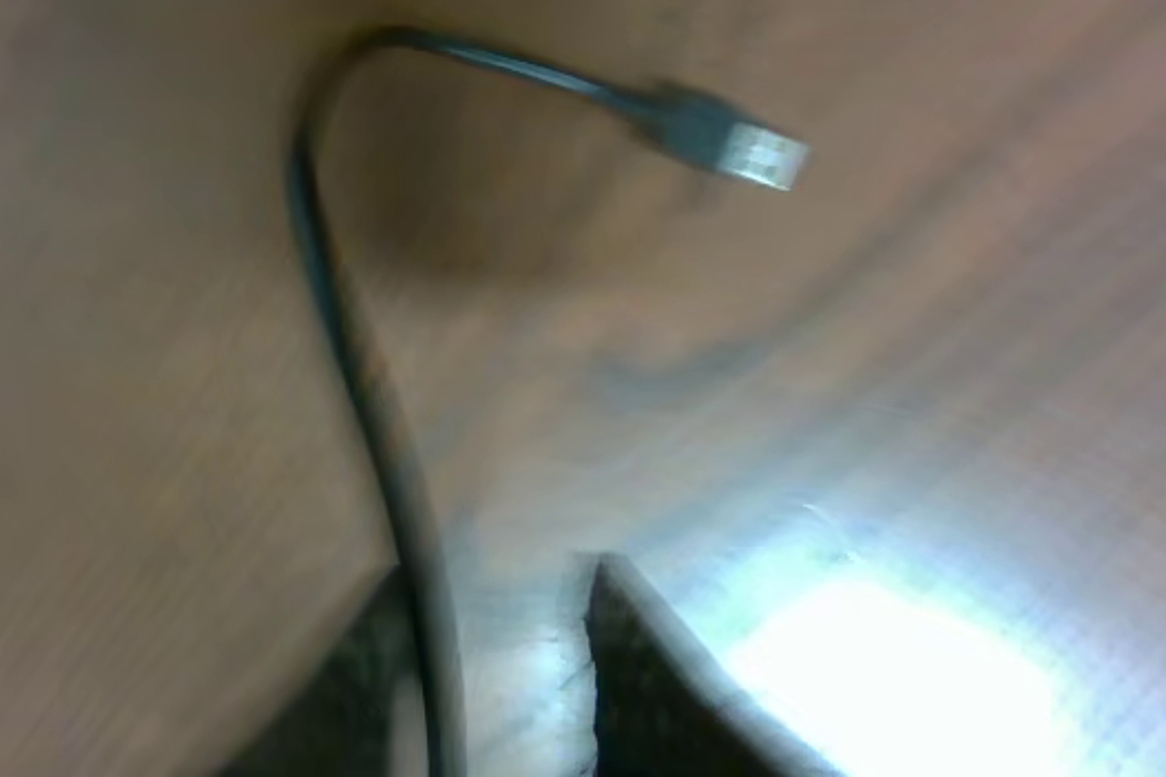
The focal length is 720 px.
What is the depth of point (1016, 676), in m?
0.177
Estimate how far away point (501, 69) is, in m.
0.183
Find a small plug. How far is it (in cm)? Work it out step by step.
Position in the image: (698, 127)
Edge pixels: (649, 104), (794, 176)
Size in pixels = sqrt((794 - 649)^2 + (176 - 104)^2) = 162 px
True size: about 3.9 cm
Distance = focal length * true size / size in pixels = 720 * 3.9 / 162 = 17.3 cm
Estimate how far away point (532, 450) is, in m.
0.192
